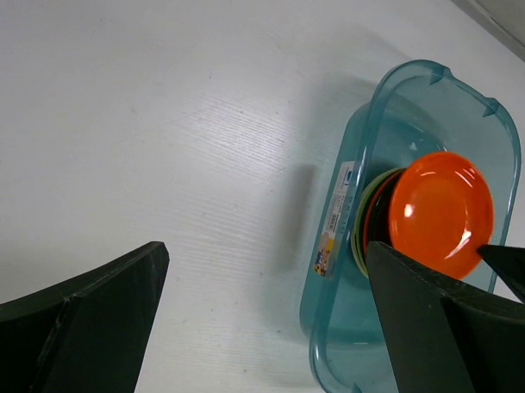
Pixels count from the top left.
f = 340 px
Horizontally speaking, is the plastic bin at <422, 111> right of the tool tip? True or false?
true
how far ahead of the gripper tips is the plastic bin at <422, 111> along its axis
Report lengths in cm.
28.2 centimetres
